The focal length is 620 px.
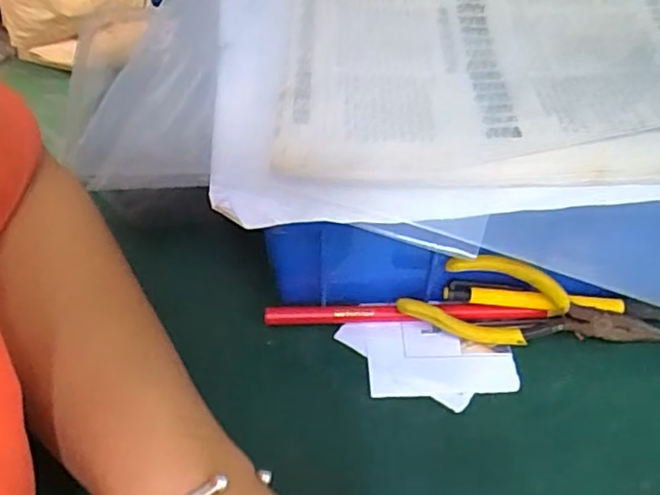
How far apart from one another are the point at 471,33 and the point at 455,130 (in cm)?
8.1

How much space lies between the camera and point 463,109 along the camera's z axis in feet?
0.970

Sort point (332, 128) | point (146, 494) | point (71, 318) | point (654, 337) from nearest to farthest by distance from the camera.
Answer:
point (146, 494) → point (71, 318) → point (332, 128) → point (654, 337)

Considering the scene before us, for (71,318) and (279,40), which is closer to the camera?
(71,318)

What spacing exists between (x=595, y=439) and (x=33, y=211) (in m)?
0.272

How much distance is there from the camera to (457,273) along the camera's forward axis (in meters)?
0.317

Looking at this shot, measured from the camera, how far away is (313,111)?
0.964 ft

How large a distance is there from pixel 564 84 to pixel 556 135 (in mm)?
39

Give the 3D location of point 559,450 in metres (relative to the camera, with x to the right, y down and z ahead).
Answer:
(0.106, 0.094, 0.290)

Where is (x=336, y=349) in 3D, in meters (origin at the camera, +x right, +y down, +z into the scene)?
(0.003, 0.054, 0.325)

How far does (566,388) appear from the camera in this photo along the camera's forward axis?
1.021 feet

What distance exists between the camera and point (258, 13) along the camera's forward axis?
0.339 m

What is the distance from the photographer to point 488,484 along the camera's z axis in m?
0.279

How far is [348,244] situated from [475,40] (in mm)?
128

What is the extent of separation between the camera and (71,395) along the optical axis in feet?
0.747

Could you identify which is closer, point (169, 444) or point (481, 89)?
point (169, 444)

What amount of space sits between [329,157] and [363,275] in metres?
0.076

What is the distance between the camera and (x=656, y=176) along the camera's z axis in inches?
10.31

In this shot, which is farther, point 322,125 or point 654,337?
point 654,337

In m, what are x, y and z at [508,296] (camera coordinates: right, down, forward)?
(0.093, 0.026, 0.325)

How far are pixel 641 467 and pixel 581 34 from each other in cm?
21.3

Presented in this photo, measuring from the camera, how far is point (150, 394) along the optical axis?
232 mm

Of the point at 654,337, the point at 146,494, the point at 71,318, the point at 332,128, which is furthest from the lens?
the point at 654,337
